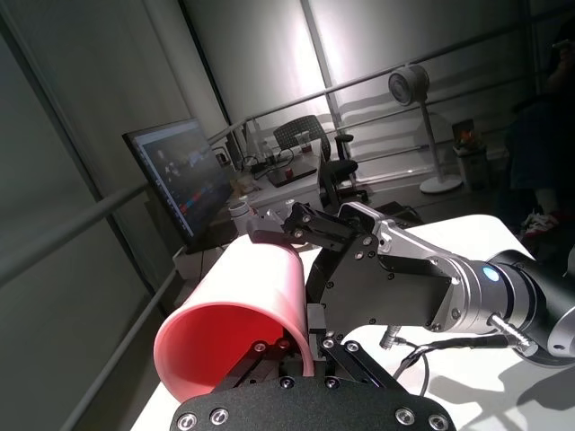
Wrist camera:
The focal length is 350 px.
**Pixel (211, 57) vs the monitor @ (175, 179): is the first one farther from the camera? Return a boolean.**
True

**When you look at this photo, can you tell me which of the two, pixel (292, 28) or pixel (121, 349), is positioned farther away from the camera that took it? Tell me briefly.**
Pixel (292, 28) is deeper.

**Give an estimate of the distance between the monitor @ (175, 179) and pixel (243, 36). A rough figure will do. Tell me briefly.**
About 2.7 m apart.

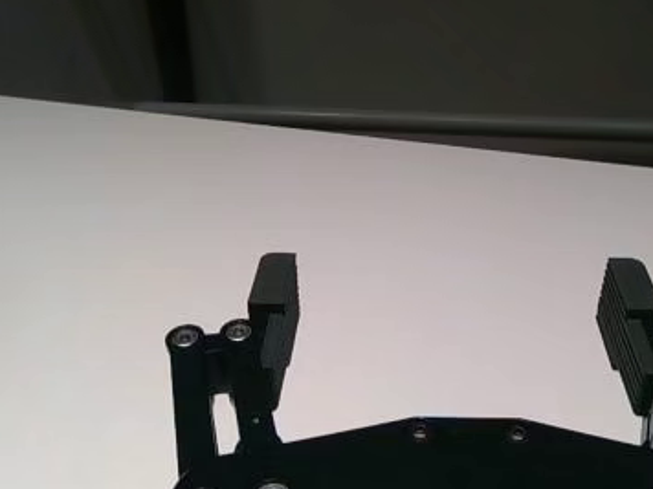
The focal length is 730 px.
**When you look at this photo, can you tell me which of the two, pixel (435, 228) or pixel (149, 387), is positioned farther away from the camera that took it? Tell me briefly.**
Pixel (435, 228) is deeper.

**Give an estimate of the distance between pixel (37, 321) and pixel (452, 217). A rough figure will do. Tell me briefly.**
About 0.2 m apart.

